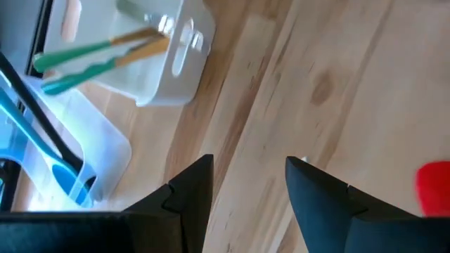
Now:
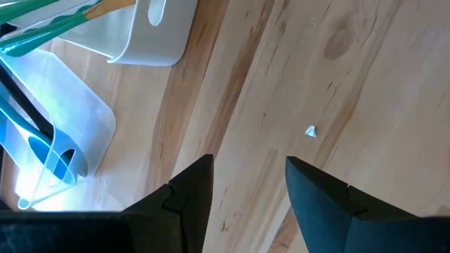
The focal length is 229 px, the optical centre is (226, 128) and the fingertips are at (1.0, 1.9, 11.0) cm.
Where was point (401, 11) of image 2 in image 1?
[368, 69]
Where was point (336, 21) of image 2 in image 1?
[320, 74]
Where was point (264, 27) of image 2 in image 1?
[263, 76]
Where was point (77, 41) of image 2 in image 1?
[106, 84]
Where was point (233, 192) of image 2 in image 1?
[237, 216]
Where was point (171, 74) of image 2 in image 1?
[183, 111]
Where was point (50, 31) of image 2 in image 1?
[85, 75]
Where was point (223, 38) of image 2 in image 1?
[229, 83]
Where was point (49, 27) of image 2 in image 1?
[84, 72]
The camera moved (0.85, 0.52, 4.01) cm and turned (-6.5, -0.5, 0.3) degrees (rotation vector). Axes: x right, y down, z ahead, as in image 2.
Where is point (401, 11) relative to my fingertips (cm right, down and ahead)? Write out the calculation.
Same point in image 1: (368, 69)
Lens distortion: small
Without the rotation = (368, 69) rotated by (6.5, 0.5, -0.3) degrees = (376, 39)
Disparity in y = 39 - 11 = 28 px
Pixels from centre = 39 - 128 = -89 px
Depth = (focal length × move down - pixels from centre × move ahead) / disparity = (229 × 0.52 - (-89) × 4.01) / 28 = (119.08 - (-356.89)) / 28 = 475.97 / 28 = 17.0 cm
Right of the camera ≈ 13.2 cm
Down from the camera ≈ -8.8 cm
Offset = (right, down, depth) - fingertips = (13.2, -8.8, 17.0) - (1.0, 1.9, 11.0) = (12.2, -10.7, 6.0) cm
Would the fingertips close on that exact spot? no
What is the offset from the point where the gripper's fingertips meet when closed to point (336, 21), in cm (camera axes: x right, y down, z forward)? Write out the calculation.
Same point in image 1: (320, 74)
Lens distortion: small
Without the rotation = (320, 74) rotated by (6.5, 0.5, -0.3) degrees = (325, 45)
Disparity in y = 45 - 21 = 24 px
Pixels from centre = 45 - 128 = -83 px
Depth = (focal length × move down - pixels from centre × move ahead) / disparity = (229 × 0.52 - (-83) × 4.01) / 24 = (119.08 - (-332.83)) / 24 = 451.91 / 24 = 18.8 cm
Right of the camera ≈ 9.2 cm
Down from the camera ≈ -8.9 cm
Offset = (right, down, depth) - fingertips = (9.2, -8.9, 18.8) - (1.0, 1.9, 11.0) = (8.2, -10.8, 7.8) cm
Would the fingertips close on that exact spot? no
